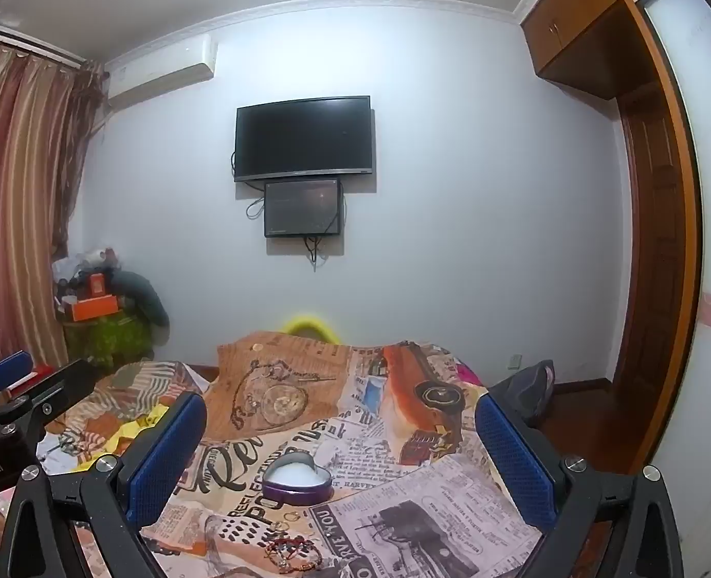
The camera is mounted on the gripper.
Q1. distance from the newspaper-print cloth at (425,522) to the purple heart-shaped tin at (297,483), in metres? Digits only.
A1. 0.19

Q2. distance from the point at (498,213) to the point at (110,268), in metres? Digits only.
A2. 2.20

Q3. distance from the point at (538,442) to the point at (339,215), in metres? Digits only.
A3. 1.55

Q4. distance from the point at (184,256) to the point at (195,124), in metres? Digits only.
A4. 0.82

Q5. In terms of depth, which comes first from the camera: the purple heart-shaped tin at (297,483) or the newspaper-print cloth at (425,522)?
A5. newspaper-print cloth

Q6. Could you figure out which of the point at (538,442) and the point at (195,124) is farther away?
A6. point at (195,124)

